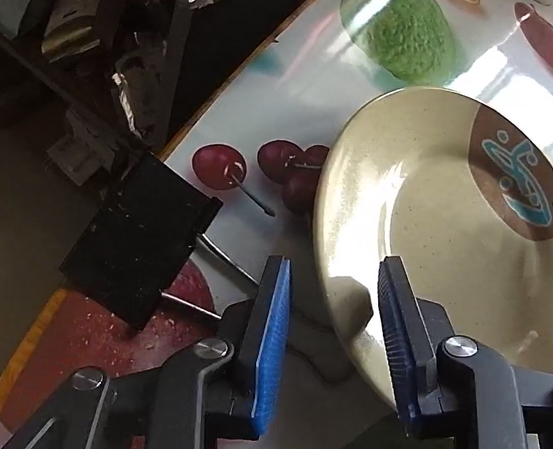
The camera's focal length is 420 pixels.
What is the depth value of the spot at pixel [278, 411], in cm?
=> 12.2 cm.
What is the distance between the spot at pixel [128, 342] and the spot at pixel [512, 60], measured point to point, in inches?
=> 10.9 in.
